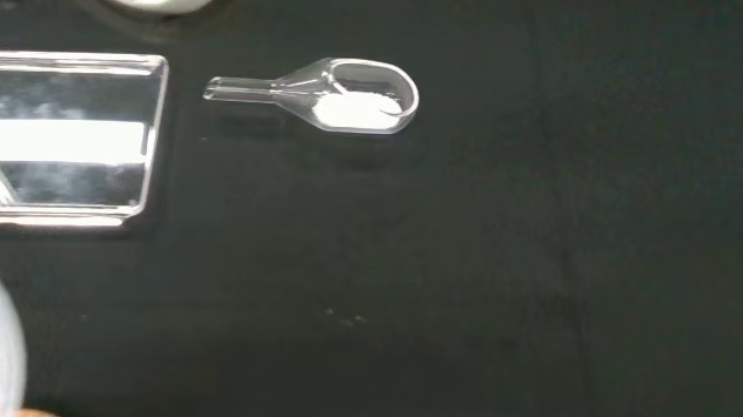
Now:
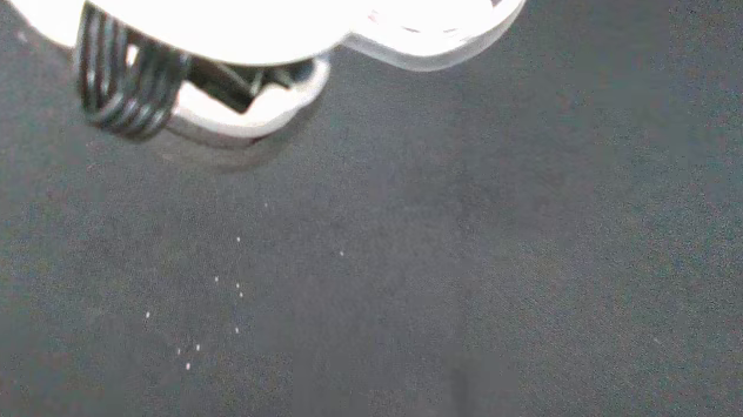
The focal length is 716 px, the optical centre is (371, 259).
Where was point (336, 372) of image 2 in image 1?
[479, 257]
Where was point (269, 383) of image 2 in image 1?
[435, 267]
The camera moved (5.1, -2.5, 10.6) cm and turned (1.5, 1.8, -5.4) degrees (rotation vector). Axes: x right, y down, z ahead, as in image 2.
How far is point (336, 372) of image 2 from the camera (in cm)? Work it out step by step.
Match in image 1: (479, 257)
Lens distortion: small
Corrected for the turn = (479, 257) rotated by (-1.5, -1.8, 5.4) degrees = (455, 285)
Disparity in x = 455 - 336 = 119 px
Pixels from centre = 455 - 371 = 84 px
Depth = (focal length * move right - pixels from centre * move ahead) / disparity = (716 * 5.1 - 84 * 10.6) / 119 = (3651.6 - 890.4) / 119 = 2761.2 / 119 = 23.2 cm
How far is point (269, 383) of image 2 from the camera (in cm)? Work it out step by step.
Match in image 1: (435, 267)
Lens distortion: small
Corrected for the turn = (435, 267) rotated by (-1.5, -1.8, 5.4) degrees = (411, 291)
Disparity in x = 411 - 269 = 142 px
Pixels from centre = 411 - 371 = 40 px
Depth = (focal length * move right - pixels from centre * move ahead) / disparity = (716 * 5.1 - 40 * 10.6) / 142 = (3651.6 - 424) / 142 = 3227.6 / 142 = 22.7 cm
